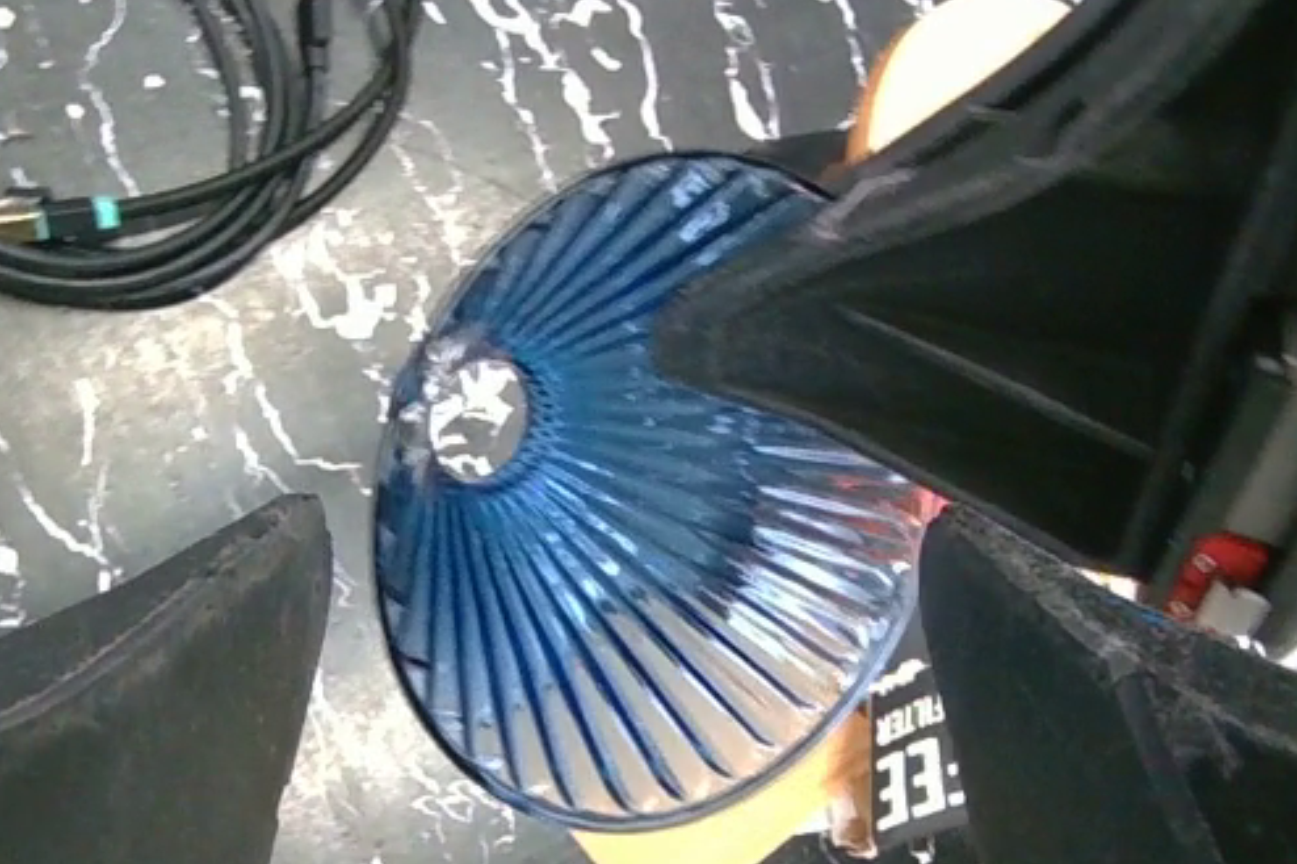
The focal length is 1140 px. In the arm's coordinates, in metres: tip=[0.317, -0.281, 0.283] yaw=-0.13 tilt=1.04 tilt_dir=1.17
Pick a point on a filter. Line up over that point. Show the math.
Filter: pixel (647, 547)
Going straight down, the gripper lands at: (511, 517)
Error right in the picture: about 0.021 m
Error up in the picture: about -0.005 m
Picture right, in the arm's axes = (cos(yaw), sin(yaw)) = (cos(-0.13), sin(-0.13)) = (0.992, -0.130)
Picture up, in the arm's axes = (-sin(yaw), cos(yaw)) = (0.130, 0.992)
Move = error right * picture right + error up * picture up = 0.021 * (0.992, -0.130) + (-0.005) * (0.130, 0.992) = (0.020, -0.008) m
New position = tip + move = (0.317, -0.281) + (0.020, -0.008) = (0.337, -0.289) m
Length of the move = sqrt(0.020^2 + (-0.008)^2) = 0.022 m
Lined up already (within 0.02 m)? 0.022 >= 0.02, so no
